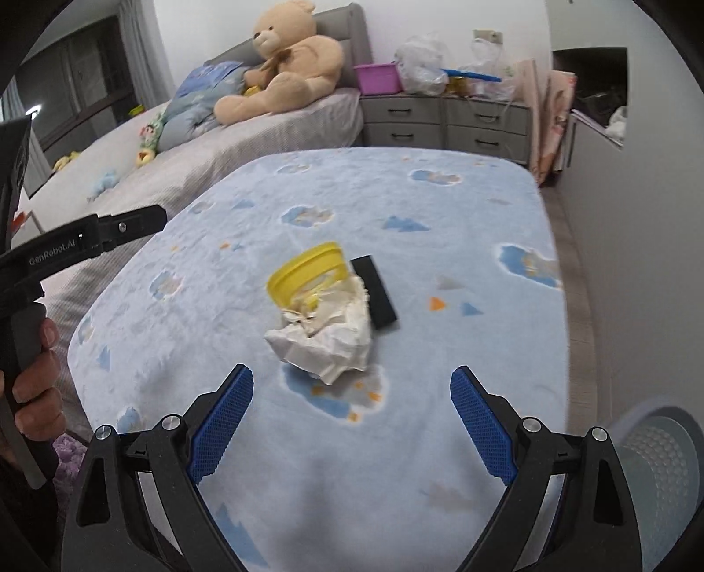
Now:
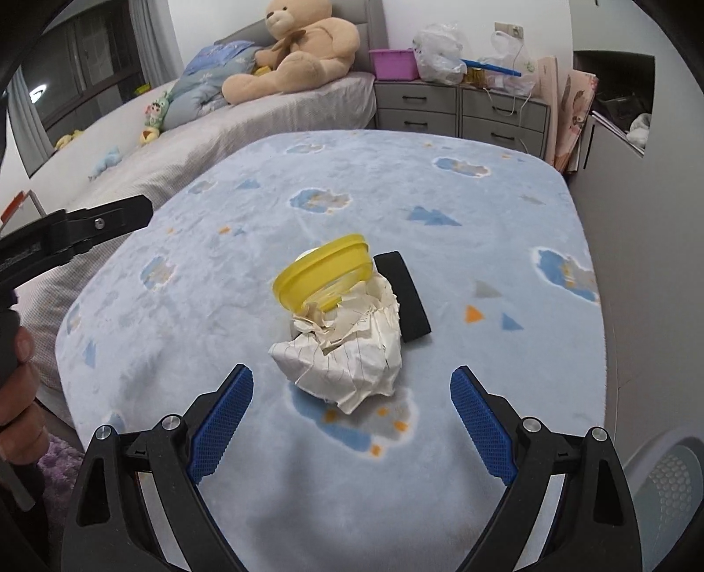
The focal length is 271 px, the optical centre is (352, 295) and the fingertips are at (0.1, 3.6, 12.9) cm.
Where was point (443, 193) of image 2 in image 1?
[416, 202]
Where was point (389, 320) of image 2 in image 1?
[359, 308]
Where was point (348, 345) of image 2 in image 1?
[327, 329]
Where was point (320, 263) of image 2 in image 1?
[304, 265]
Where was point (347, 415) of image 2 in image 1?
[328, 386]
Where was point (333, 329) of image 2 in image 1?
[316, 318]
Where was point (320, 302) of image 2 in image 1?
[306, 298]
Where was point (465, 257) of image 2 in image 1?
[433, 257]
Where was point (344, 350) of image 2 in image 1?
[324, 333]
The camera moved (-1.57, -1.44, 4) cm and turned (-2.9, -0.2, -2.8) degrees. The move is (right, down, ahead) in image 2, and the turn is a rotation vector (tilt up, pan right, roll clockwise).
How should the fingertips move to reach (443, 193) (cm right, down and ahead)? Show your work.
Match in image 1: (416, 202)
Lens distortion: too large to triangulate
Depth by eye ≈ 29.7 cm
Right of the camera ≈ 10.9 cm
Down from the camera ≈ -12.3 cm
From the fingertips = (right, down, depth) − fingertips = (10.9, -12.3, 29.7) − (0.1, 3.6, 12.9) = (10.8, -15.9, 16.8) cm
Would the fingertips close on that exact spot? no
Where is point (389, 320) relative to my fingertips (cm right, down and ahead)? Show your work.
Match in image 1: (359, 308)
Lens distortion: small
Corrected for the turn = (359, 308) rotated by (2.9, 0.2, 2.8) degrees = (360, 295)
Shift in x = 360 − 389 = -29 px
Pixels from centre = 360 − 352 = 8 px
Depth = (focal length × move right − pixels from centre × move ahead) / shift = (271 × (-1.57) − 8 × 4) / (-29) = (-425.47 − 32) / (-29) = -457.47 / (-29) = 15.8 cm
Right of the camera = (x − centre x) × depth / focal length = (389 − 352) × 15.8 / 271 = 2.2 cm
Down from the camera = (y − centre y) × depth / focal length = (320 − 295) × 15.8 / 271 = 1.5 cm
From the fingertips = (right, down, depth) − fingertips = (2.2, 1.5, 15.8) − (0.1, 3.6, 12.9) = (2.1, -2.1, 2.9) cm
Would the fingertips close on that exact spot? no
